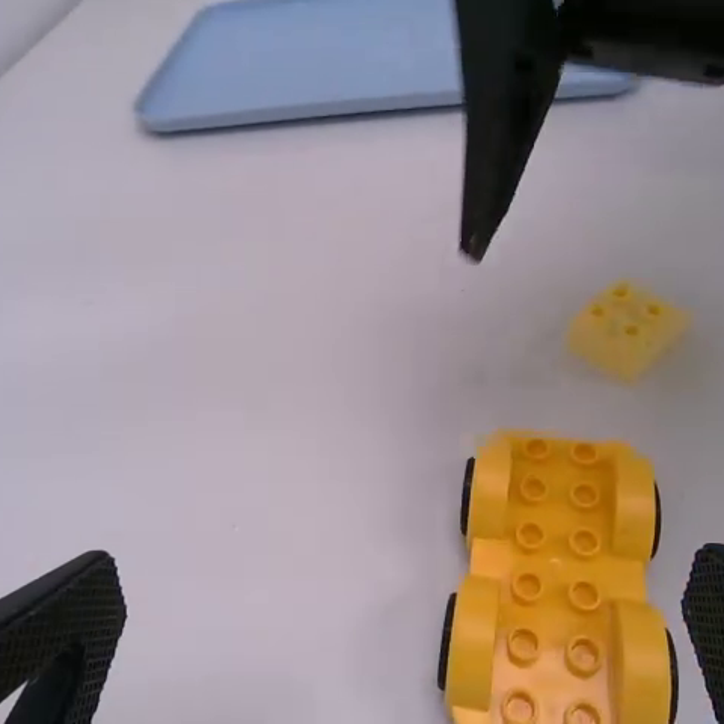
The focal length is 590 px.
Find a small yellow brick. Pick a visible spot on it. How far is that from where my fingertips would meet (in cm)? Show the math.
Where the fingertips would meet: pixel (405, 581), depth ≈ 9.5 cm
Small yellow brick: pixel (626, 329), depth ≈ 23.9 cm
Ahead = object depth - fingertip depth = 23.9 - 9.5 = 14.4 cm
Right of the fingertips ≈ 9.1 cm
Down from the fingertips ≈ -5.0 cm
Distance = √(ahead² + right² + down²) = √(14.4² + 9.1² + (-5.0)²) = 17.8 cm
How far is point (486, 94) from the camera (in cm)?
14.9
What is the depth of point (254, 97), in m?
0.455
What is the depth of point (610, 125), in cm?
38.9
